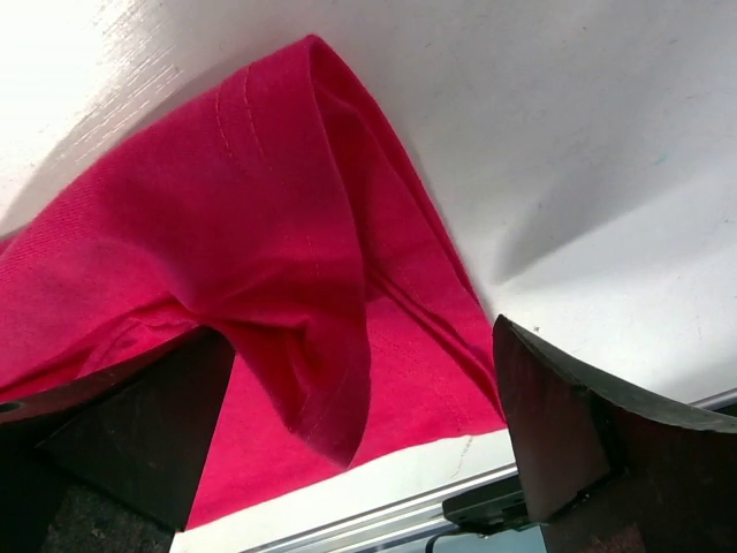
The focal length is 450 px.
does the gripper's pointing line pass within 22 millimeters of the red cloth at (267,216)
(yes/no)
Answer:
No
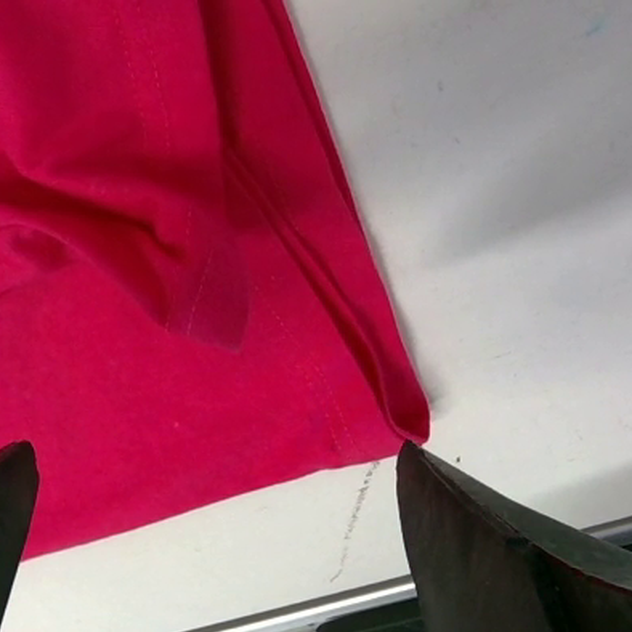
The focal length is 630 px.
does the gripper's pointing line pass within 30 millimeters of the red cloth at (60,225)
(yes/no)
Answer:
No
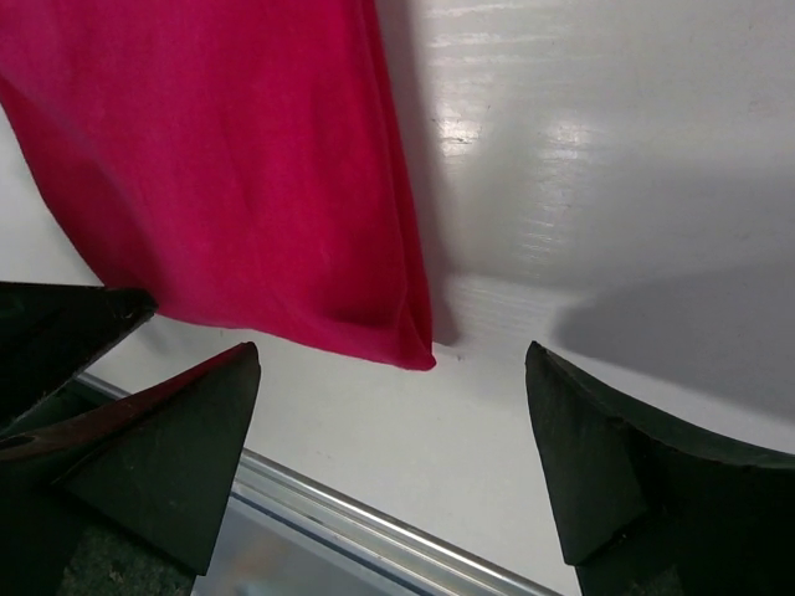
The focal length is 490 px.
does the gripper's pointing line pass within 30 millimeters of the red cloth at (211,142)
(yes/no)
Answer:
No
